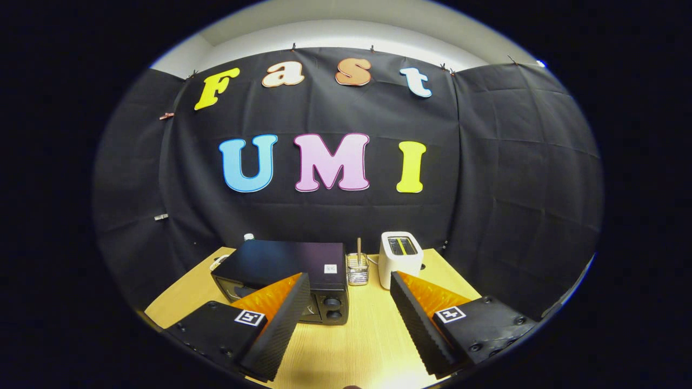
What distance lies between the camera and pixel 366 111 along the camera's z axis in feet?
2.739

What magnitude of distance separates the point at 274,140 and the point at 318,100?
33.8cm

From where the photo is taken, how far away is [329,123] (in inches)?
32.62

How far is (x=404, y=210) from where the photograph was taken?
98.6cm

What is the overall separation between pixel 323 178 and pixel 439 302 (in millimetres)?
860

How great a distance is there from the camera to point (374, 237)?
39.25 inches

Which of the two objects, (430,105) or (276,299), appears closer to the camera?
(276,299)

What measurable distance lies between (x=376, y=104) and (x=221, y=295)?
1.228 meters

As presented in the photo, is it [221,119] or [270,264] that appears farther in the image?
[221,119]

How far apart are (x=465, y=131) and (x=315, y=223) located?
3.732ft

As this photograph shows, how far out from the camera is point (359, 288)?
1.747 feet

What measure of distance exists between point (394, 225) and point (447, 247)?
1.553 feet

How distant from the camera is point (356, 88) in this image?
0.796 m

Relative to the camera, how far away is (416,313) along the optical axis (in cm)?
7.6

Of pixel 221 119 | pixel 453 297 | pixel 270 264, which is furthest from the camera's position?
pixel 221 119

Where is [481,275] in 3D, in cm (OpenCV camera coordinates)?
(82.7, 53.7, 79.0)

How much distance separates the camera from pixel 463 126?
0.882m

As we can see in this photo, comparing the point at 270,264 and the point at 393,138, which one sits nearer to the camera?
the point at 270,264

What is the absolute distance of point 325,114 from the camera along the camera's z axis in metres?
0.813

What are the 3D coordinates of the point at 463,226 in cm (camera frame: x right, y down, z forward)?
(72.1, 18.3, 96.1)

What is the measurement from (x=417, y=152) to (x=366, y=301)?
0.872 metres

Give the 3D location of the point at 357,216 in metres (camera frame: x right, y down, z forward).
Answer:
(0.034, 0.092, 0.958)

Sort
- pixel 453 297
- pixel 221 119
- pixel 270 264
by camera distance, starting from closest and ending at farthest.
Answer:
pixel 453 297, pixel 270 264, pixel 221 119
